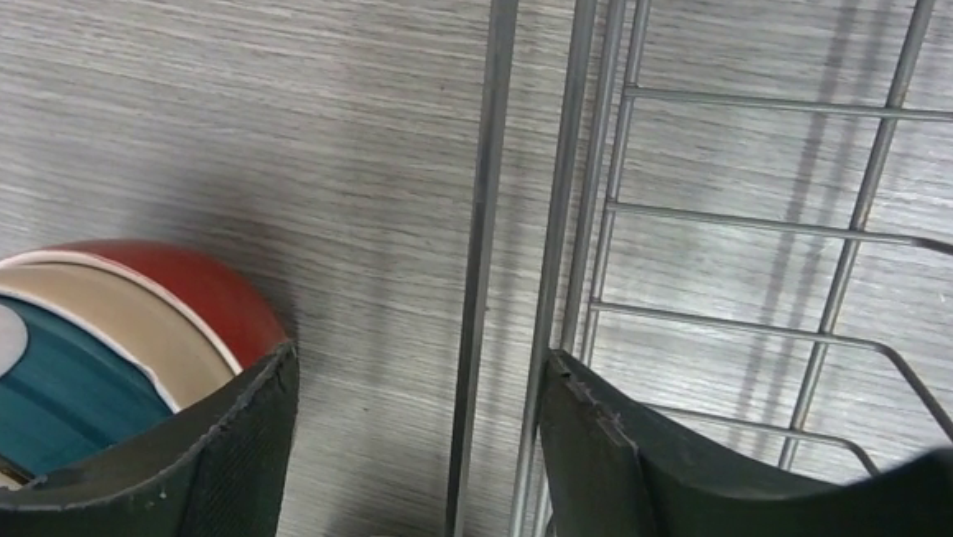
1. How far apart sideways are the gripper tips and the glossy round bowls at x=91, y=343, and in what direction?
Left 7.6cm.
